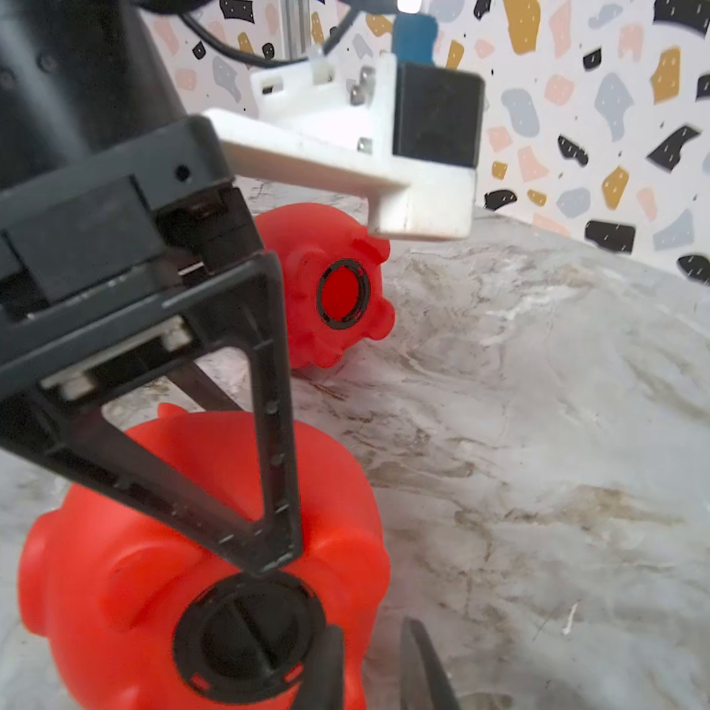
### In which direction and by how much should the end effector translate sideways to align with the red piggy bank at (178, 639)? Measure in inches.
2.2 inches left

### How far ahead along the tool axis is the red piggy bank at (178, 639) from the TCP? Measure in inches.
0.7 inches

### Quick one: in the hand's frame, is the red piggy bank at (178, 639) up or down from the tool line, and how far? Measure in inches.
0.9 inches down

